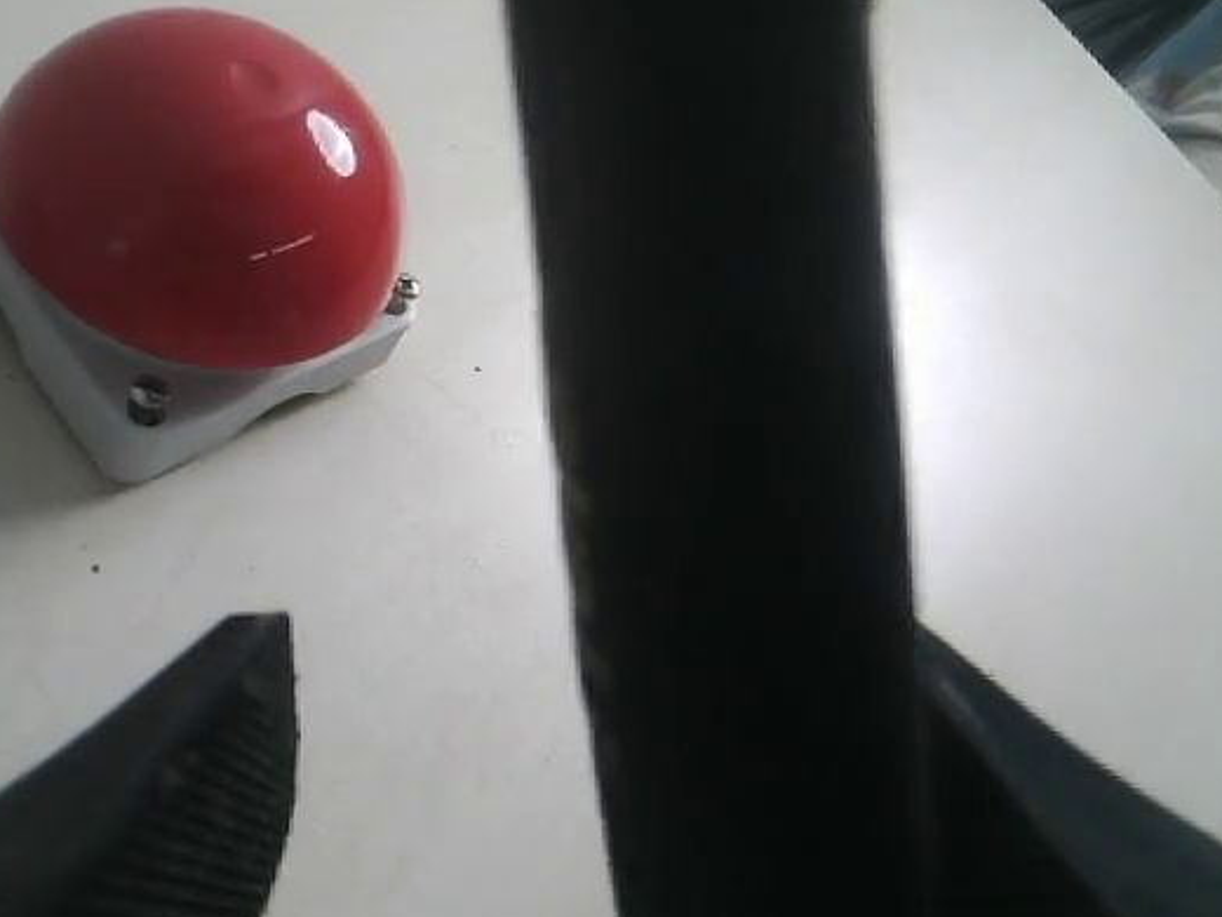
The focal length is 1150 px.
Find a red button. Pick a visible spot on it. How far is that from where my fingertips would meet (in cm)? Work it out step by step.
Where the fingertips would meet: pixel (587, 697), depth: about 12.0 cm
Red button: pixel (191, 177), depth: about 23.1 cm
Ahead = object depth - fingertip depth = 23.1 - 12.0 = 11.1 cm
Right of the fingertips: about -7.7 cm
Down from the fingertips: about -7.4 cm
Straight-line distance = sqrt(ahead^2 + right^2 + down^2) = sqrt(11.1^2 + (-7.7)^2 + (-7.4)^2) = 15.4 cm
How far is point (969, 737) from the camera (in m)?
0.092
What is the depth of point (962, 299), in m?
0.499
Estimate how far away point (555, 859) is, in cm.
27.1
